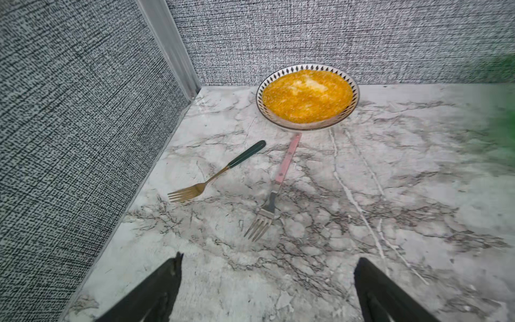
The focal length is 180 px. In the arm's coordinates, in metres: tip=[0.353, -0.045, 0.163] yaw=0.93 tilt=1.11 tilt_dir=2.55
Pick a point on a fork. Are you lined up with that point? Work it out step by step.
Fork: pixel (183, 195)
Spot straight below the gripper: (276, 289)
Offset right in the image ≈ -0.153 m
Offset up in the image ≈ 0.129 m
Image right, in the arm's axes = (cos(yaw), sin(yaw)) = (cos(0.93), sin(0.93)) = (0.598, 0.802)
Image up, in the arm's axes = (-sin(yaw), cos(yaw)) = (-0.802, 0.598)
Move = offset right × image right + offset up × image up = -0.153 × (0.598, 0.802) + 0.129 × (-0.802, 0.598) = (-0.195, -0.046) m
New position = tip + move = (0.353, -0.045) + (-0.195, -0.046) = (0.158, -0.091) m
Length of the move = √((-0.195)² + (-0.046)²) = 0.200 m
Lined up (within 0.02 m)? 0.200 ≥ 0.02, so no
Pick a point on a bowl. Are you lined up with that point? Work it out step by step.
Bowl: pixel (283, 123)
Spot straight below the gripper: (276, 289)
Offset right in the image ≈ 0.027 m
Offset up in the image ≈ 0.248 m
Image right, in the arm's axes = (cos(yaw), sin(yaw)) = (cos(0.93), sin(0.93)) = (0.598, 0.802)
Image up, in the arm's axes = (-sin(yaw), cos(yaw)) = (-0.802, 0.598)
Move = offset right × image right + offset up × image up = 0.027 × (0.598, 0.802) + 0.248 × (-0.802, 0.598) = (-0.183, 0.170) m
New position = tip + move = (0.353, -0.045) + (-0.183, 0.170) = (0.170, 0.125) m
Length of the move = √((-0.183)² + 0.170²) = 0.250 m
Lined up (within 0.02 m)? 0.250 ≥ 0.02, so no
